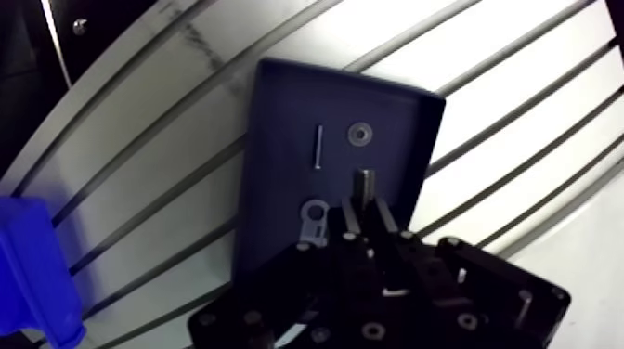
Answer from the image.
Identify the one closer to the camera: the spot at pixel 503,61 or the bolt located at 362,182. The bolt located at 362,182
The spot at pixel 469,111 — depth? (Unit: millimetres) 251 mm
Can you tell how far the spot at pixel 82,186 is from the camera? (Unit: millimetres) 274 mm
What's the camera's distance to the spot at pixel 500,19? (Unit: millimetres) 221 mm
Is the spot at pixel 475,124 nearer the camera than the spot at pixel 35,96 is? Yep
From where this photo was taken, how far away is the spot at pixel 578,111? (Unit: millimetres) 248 mm
